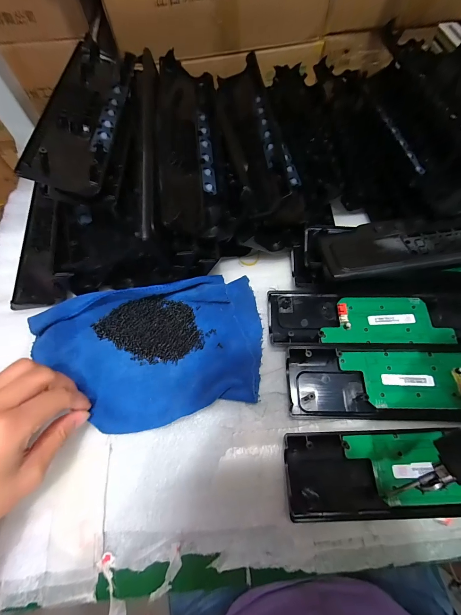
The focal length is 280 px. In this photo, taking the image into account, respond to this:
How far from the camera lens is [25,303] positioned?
1.088ft

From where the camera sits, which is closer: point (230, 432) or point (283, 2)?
point (230, 432)

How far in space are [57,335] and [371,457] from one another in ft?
1.100

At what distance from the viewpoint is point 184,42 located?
73.6 centimetres

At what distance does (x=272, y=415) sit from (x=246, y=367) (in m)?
0.053

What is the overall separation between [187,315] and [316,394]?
159mm

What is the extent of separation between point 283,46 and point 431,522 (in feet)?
3.487

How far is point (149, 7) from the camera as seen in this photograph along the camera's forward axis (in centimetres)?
67.7

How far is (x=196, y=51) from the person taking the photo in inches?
29.87

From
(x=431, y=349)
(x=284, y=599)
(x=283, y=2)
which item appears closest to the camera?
(x=431, y=349)

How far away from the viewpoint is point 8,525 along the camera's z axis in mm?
241

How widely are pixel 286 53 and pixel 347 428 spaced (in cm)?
99.6

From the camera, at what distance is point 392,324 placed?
30.2 cm

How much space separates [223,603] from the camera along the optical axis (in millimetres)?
365

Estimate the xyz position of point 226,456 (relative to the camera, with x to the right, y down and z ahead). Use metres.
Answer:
(-0.004, 0.139, 0.263)

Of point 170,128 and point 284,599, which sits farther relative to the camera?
point 284,599

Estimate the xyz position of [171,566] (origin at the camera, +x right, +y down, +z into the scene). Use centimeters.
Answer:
(-5.0, 21.7, 23.7)

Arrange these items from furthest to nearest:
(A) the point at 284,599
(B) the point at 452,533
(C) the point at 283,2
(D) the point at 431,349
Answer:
1. (C) the point at 283,2
2. (A) the point at 284,599
3. (D) the point at 431,349
4. (B) the point at 452,533

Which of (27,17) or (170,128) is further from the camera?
(27,17)

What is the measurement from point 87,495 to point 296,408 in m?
0.207

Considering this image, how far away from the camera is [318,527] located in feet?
0.802

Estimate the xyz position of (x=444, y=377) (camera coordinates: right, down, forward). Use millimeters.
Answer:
(210, 69, 277)

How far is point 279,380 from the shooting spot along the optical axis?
29.4 cm
